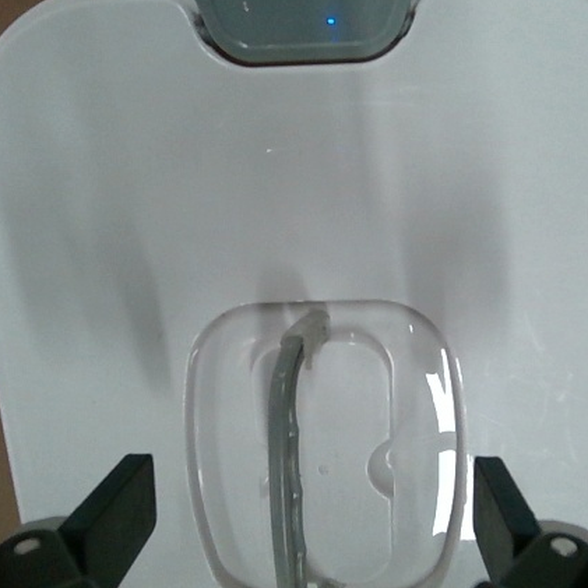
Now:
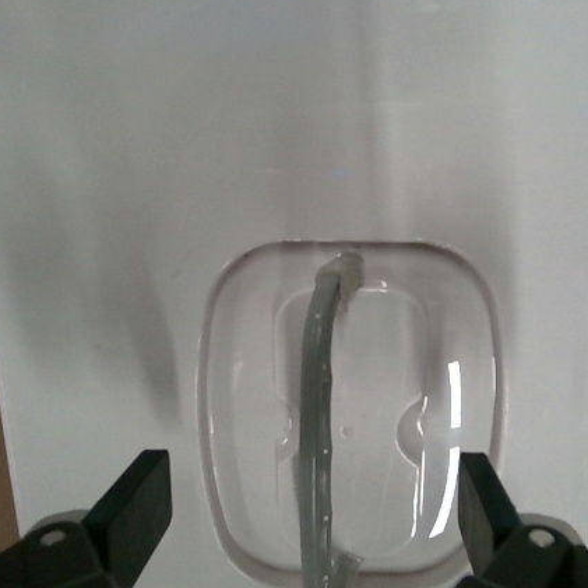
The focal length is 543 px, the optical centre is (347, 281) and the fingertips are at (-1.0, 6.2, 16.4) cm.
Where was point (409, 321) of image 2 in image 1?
[377, 370]
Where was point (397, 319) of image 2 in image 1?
[365, 367]
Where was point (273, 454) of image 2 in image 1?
[256, 492]
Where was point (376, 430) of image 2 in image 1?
[349, 468]
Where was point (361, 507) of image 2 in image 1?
[339, 538]
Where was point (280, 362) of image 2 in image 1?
[258, 409]
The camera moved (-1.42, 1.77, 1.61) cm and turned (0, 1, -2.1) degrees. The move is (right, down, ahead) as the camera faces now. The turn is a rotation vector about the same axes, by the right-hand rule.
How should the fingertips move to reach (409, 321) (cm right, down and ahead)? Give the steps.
Match in image 1: (377, 370)
Lens distortion: small
Corrected for the turn = (377, 370) rotated by (0, -1, 2.1) degrees = (364, 371)
Disparity in y = 371 - 321 = 50 px
Pixels from centre = 371 - 281 = 90 px
Depth = (focal length × move down - pixels from centre × move ahead) / disparity = (543 × 1.77 - 90 × 1.61) / 50 = (961.11 - 144.9) / 50 = 816.21 / 50 = 16.3 cm
Right of the camera = (x - centre x) × depth / focal length = (409 - 347) × 16.3 / 543 = 1.9 cm
Down from the camera = (y - centre y) × depth / focal length = (321 - 281) × 16.3 / 543 = 1.2 cm
Offset = (right, down, depth) - fingertips = (1.9, 1.2, 16.3) - (-1.0, 6.2, 16.4) = (2.9, -5.0, -0.1) cm
If I closed now, would that point be between the fingertips? no
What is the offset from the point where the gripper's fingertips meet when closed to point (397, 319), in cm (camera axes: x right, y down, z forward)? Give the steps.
Match in image 1: (365, 367)
Lens distortion: small
Corrected for the turn = (365, 367) rotated by (0, -1, 2.1) degrees = (352, 367)
Disparity in y = 367 - 319 = 48 px
Pixels from centre = 367 - 281 = 86 px
Depth = (focal length × move down - pixels from centre × move ahead) / disparity = (543 × 1.77 - 86 × 1.61) / 48 = (961.11 - 138.46) / 48 = 822.65 / 48 = 17.1 cm
Right of the camera = (x - centre x) × depth / focal length = (397 - 347) × 17.1 / 543 = 1.6 cm
Down from the camera = (y - centre y) × depth / focal length = (319 - 281) × 17.1 / 543 = 1.2 cm
Offset = (right, down, depth) - fingertips = (1.6, 1.2, 17.1) - (-1.0, 6.2, 16.4) = (2.6, -5.0, 0.7) cm
If I closed now, would that point be between the fingertips? no
